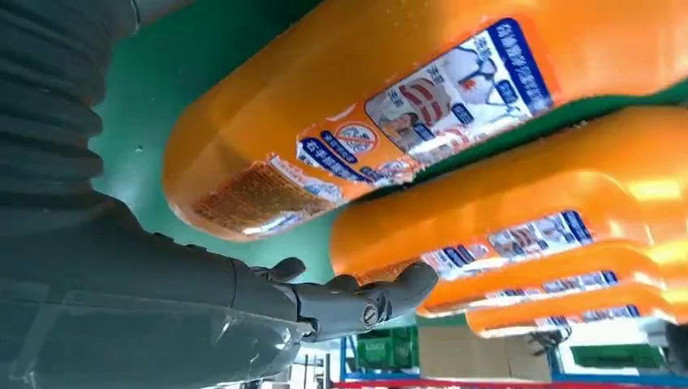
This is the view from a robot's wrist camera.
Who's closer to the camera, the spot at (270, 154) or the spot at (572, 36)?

the spot at (572, 36)

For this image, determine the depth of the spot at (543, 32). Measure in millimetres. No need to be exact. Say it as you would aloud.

ninety-five millimetres

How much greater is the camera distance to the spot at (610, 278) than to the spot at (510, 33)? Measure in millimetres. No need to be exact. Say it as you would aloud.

one hundred sixty-five millimetres

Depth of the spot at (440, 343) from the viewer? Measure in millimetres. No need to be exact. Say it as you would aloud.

seven hundred seventy-five millimetres

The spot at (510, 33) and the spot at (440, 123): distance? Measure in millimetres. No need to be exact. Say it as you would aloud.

thirty-four millimetres

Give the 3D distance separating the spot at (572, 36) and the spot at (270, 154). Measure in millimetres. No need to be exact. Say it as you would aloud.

one hundred seven millimetres

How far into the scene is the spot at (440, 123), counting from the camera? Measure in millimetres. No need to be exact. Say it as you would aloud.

one hundred twenty millimetres

